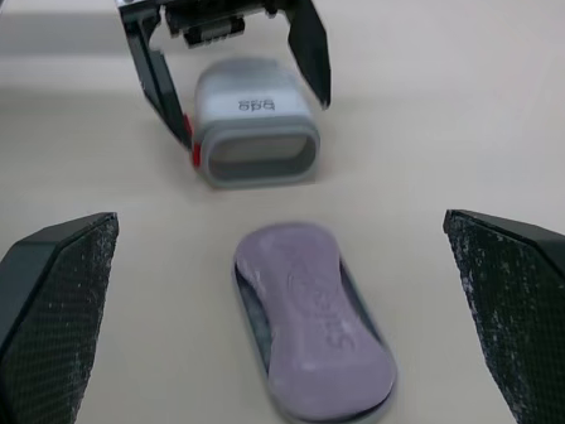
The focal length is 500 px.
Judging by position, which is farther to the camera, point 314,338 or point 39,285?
point 314,338

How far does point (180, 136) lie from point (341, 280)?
0.374ft

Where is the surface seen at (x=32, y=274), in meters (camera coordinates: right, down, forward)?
(-0.034, 0.009, 0.065)

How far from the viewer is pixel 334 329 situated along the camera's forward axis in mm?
198

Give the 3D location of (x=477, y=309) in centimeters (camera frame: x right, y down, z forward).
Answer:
(3.6, 1.8, 9.6)

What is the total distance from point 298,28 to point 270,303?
0.491 ft

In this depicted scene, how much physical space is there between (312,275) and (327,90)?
0.106 m

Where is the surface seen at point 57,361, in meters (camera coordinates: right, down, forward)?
(-0.032, 0.021, 0.068)

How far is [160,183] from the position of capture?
0.938ft

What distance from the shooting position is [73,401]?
7.6 centimetres

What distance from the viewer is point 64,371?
0.234 ft

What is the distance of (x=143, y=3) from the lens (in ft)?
0.800

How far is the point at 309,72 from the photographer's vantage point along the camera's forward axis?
0.268 meters

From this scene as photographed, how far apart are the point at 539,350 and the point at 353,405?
122 mm

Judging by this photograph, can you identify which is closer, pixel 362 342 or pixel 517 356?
pixel 517 356

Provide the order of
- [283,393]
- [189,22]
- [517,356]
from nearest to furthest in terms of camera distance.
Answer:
[517,356]
[283,393]
[189,22]

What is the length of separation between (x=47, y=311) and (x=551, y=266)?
0.071 metres

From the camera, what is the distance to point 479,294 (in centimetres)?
9.4

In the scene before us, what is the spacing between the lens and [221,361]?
21.5cm

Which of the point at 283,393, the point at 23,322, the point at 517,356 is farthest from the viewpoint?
the point at 283,393

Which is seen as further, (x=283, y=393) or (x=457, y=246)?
(x=283, y=393)

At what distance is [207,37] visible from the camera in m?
0.275
